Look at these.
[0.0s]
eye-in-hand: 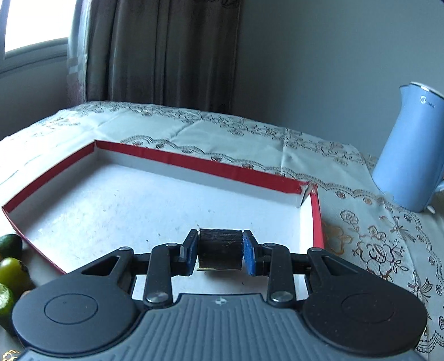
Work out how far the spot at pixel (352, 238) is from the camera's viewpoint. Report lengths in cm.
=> About 22.1 cm
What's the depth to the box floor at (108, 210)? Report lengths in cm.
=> About 21.2 cm
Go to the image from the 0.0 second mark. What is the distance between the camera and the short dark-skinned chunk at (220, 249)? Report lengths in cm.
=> About 13.0 cm
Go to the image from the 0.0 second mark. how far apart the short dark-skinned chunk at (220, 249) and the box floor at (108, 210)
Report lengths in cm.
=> About 15.0 cm
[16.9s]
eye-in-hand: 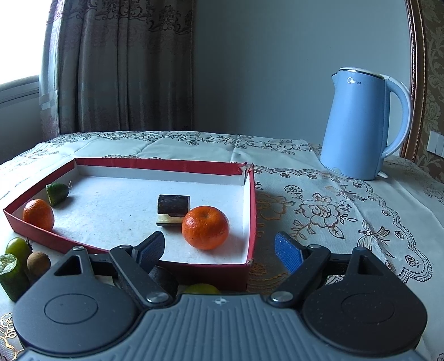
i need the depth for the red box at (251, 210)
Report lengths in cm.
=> About 22.0 cm
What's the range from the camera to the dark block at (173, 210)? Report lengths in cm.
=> About 21.3 cm
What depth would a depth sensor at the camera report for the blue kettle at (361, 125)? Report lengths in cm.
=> About 35.5 cm
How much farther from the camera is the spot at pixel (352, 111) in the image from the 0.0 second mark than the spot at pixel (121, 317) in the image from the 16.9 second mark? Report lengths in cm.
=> 79.7 cm
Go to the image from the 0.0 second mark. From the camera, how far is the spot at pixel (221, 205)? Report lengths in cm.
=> About 24.4 cm
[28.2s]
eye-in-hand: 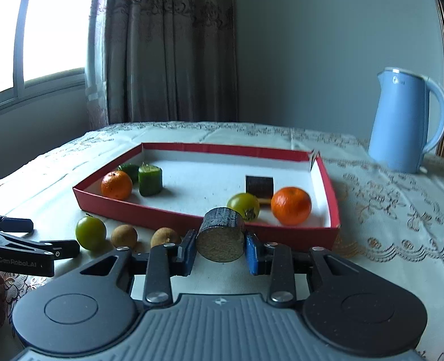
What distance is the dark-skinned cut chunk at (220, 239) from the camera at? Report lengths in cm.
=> About 12.0 cm
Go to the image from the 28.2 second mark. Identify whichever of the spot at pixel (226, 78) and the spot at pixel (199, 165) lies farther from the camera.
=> The spot at pixel (226, 78)
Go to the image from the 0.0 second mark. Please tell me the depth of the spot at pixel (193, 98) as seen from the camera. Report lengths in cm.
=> About 111.6 cm
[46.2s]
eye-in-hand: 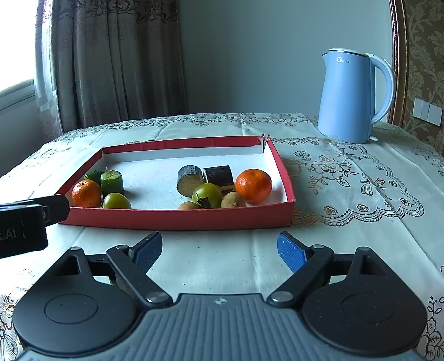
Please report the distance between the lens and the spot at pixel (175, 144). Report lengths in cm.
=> About 37.3 cm
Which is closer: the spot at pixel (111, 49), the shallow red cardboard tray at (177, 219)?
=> The shallow red cardboard tray at (177, 219)
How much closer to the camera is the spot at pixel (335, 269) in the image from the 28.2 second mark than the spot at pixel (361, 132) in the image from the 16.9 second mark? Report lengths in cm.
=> 28.3 cm
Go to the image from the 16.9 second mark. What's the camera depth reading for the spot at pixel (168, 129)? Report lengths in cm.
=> About 126.7 cm
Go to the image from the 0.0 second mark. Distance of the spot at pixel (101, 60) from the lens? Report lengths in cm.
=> About 62.3 cm
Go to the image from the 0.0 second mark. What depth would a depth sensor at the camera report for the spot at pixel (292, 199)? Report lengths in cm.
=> About 25.1 cm
